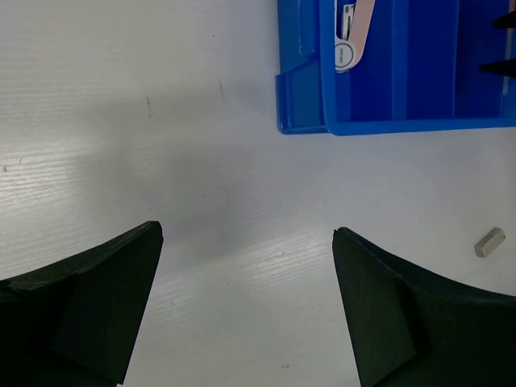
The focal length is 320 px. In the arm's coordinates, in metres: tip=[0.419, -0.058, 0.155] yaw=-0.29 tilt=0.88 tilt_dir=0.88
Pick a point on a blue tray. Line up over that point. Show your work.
Blue tray: pixel (418, 81)
Going straight down, the gripper lands at: (184, 201)
Error right in the picture: about 0.256 m
Error up in the picture: about 0.127 m
Picture right, in the arm's axes = (cos(yaw), sin(yaw)) = (cos(-0.29), sin(-0.29)) = (0.958, -0.286)
Picture up, in the arm's axes = (-sin(yaw), cos(yaw)) = (0.286, 0.958)
Move = error right * picture right + error up * picture up = 0.256 * (0.958, -0.286) + 0.127 * (0.286, 0.958) = (0.282, 0.048) m
Target = tip + move = (0.419, -0.058) + (0.282, 0.048) = (0.701, -0.010) m
Length of the move = sqrt(0.282^2 + 0.048^2) = 0.286 m
Lined up already (within 0.02 m)? 0.286 >= 0.02, so no
